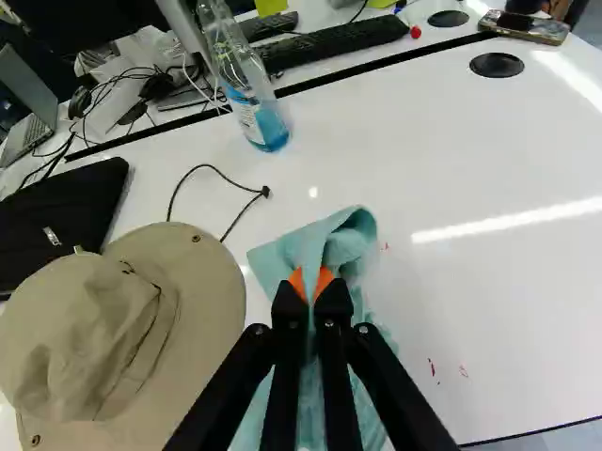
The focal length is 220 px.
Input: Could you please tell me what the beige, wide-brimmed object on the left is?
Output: It is a sun hat with a cord.
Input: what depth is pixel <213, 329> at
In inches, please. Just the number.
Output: 9.9
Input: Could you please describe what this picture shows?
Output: A black gripper with orange tips is holding a light teal cloth over a glossy white table, with a beige hat, a bottle, keyboards and tangled cables around it.
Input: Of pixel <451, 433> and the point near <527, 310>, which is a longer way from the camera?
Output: point near <527, 310>
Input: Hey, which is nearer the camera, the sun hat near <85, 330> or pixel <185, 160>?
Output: sun hat near <85, 330>
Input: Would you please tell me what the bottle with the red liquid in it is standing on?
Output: The liquid is blue, not red; the bottle is on the white table.
